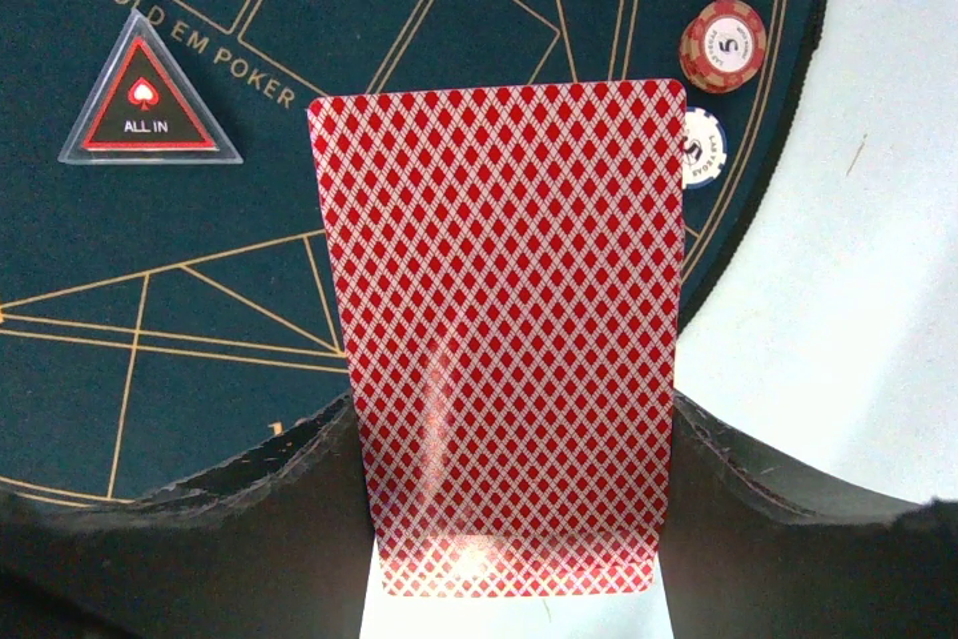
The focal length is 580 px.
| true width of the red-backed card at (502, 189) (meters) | 0.061 |
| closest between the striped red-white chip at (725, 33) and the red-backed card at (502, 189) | red-backed card |
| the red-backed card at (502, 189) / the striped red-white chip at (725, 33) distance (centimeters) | 24.5 |
